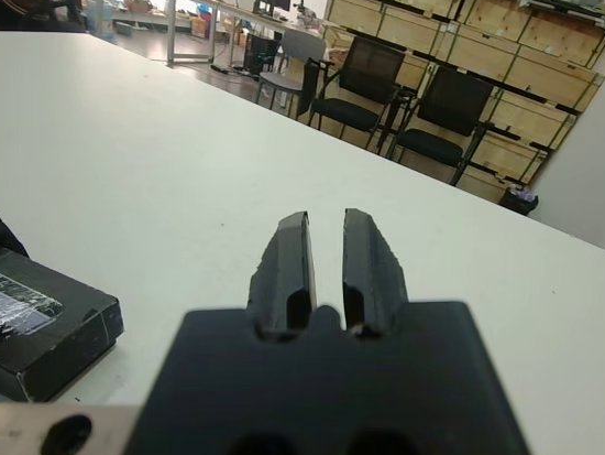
The range from the camera to the closed box at (36, 332) is 16.4 cm.
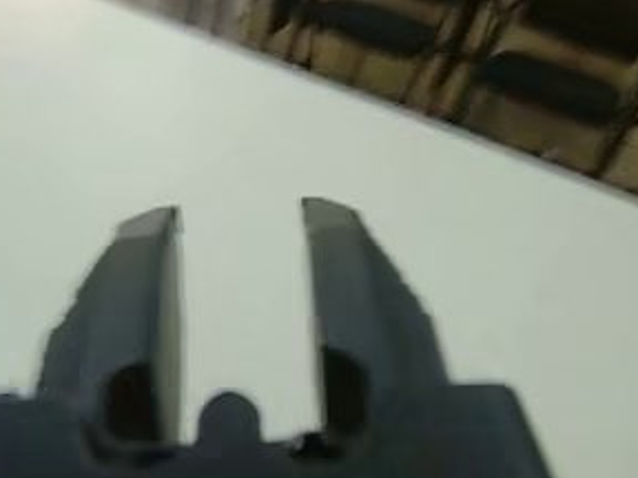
The range from the camera to pixel (532, 136) is 268.2 cm.
